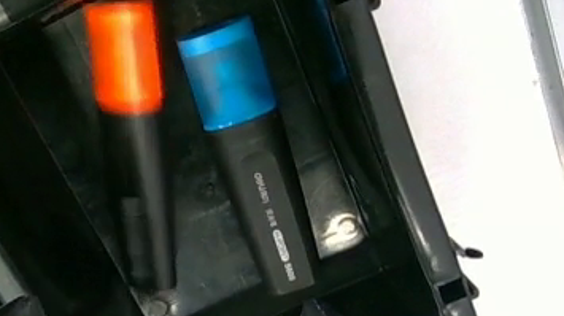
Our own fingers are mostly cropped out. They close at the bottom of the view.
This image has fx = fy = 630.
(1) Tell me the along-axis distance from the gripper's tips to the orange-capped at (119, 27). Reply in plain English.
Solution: Projected onto the approach axis, the distance from the fingertips to the orange-capped at (119, 27) comes to 101 millimeters.
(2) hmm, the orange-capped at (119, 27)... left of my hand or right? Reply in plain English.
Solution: The lateral correction needed for the orange-capped at (119, 27) is to the left.
